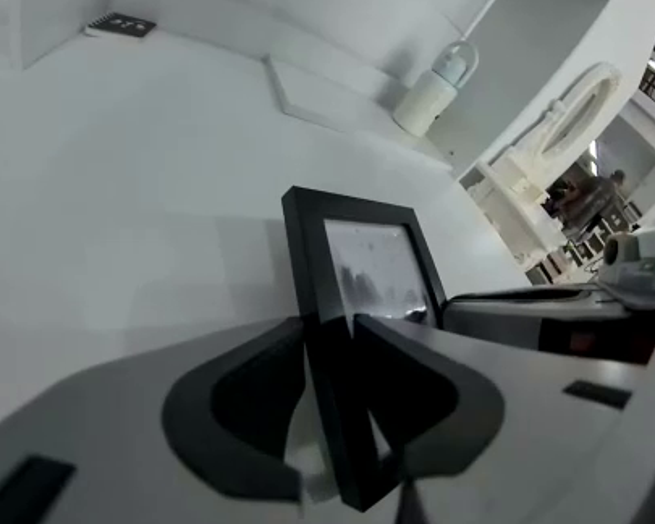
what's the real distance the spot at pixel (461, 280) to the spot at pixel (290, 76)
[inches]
Looks like 14.6 in.
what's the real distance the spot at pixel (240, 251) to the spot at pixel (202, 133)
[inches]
Looks like 4.5 in.
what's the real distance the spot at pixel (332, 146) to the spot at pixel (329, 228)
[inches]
Looks like 7.4 in.
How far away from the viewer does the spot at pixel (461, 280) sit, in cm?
I'd say 26.3 cm.
